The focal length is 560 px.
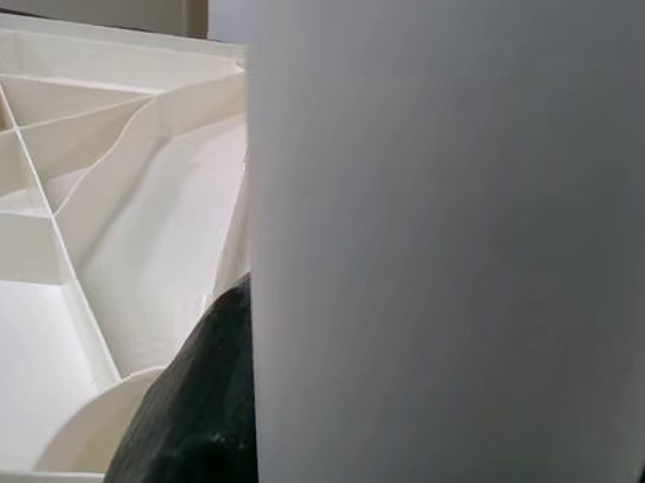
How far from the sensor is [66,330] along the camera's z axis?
0.20 metres

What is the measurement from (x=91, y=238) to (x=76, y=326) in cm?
6.4

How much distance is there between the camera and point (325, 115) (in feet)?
0.16

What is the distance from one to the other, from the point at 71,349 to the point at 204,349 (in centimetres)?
15.2

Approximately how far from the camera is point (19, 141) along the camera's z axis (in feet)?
0.98

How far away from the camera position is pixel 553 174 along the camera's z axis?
0.141ft

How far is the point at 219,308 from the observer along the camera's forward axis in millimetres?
74

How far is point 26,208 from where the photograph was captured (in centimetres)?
27.1

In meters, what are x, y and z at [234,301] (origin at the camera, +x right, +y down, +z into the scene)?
(-0.012, 0.008, 0.075)

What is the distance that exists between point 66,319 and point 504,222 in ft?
0.66

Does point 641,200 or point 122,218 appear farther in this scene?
point 122,218

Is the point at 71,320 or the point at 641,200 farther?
the point at 71,320

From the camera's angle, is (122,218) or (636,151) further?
(122,218)

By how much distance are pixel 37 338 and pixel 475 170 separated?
0.639ft

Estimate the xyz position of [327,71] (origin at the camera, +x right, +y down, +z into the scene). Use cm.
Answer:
(0.0, -1.4, 4.6)

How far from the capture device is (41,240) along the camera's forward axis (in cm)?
23.3

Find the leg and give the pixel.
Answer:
[486, 229]

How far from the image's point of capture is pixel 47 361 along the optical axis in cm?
19.0
